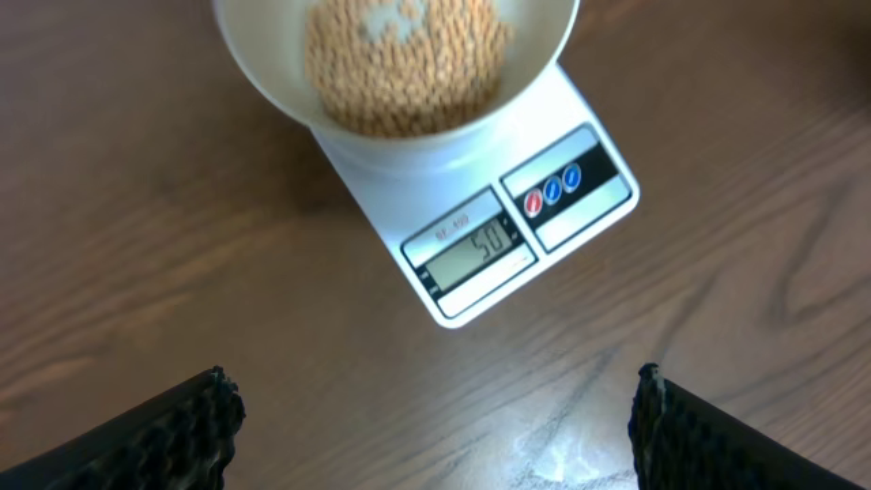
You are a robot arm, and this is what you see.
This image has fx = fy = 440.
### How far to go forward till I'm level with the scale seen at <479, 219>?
17.7 centimetres

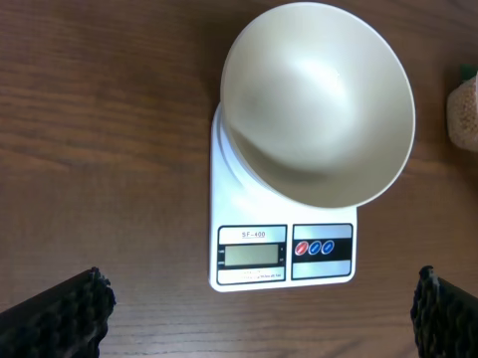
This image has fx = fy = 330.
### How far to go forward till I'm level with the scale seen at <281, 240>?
18.6 centimetres

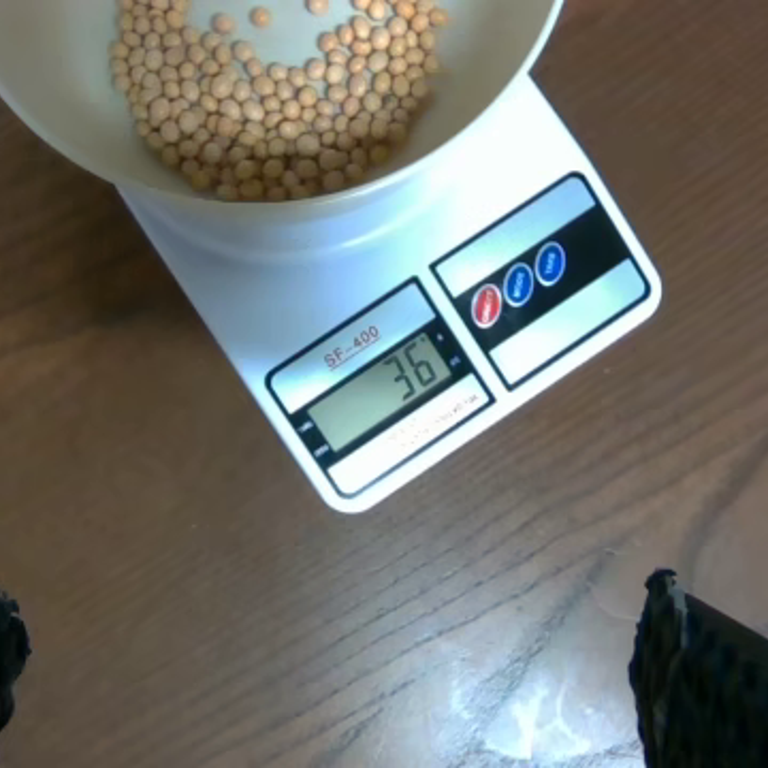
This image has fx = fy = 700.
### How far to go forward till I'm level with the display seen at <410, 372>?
15.9 centimetres

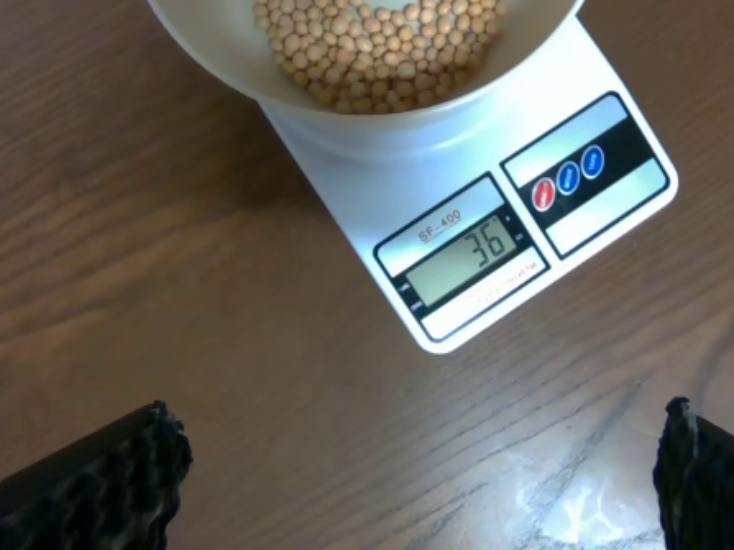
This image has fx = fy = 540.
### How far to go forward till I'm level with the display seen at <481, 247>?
15.9 centimetres

